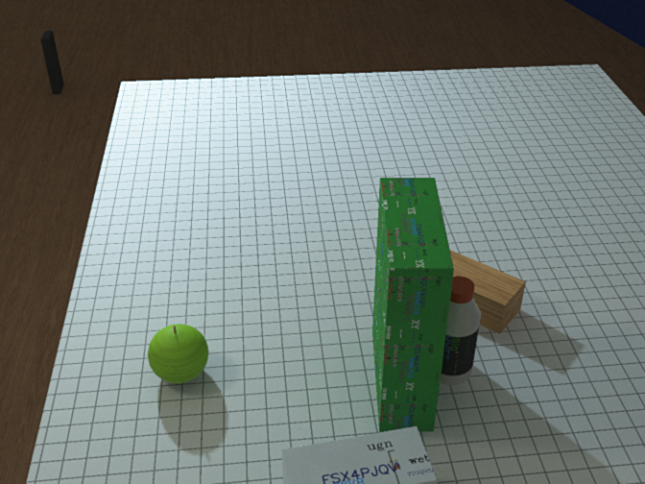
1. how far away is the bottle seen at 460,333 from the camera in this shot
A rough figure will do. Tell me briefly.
Depth: 33 inches.
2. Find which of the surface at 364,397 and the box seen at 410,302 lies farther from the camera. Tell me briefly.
the surface at 364,397
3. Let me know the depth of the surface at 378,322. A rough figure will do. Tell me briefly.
About 33 inches from the camera.
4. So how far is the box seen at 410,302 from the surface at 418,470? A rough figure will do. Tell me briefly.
They're about 6 inches apart.
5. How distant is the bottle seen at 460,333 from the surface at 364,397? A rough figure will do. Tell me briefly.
I'd say 5 inches.
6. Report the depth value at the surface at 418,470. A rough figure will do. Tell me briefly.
28 inches.
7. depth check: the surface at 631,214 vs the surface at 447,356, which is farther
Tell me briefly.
The surface at 631,214, I'd say.
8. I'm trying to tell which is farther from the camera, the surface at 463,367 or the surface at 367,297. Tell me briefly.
The surface at 367,297, by depth.
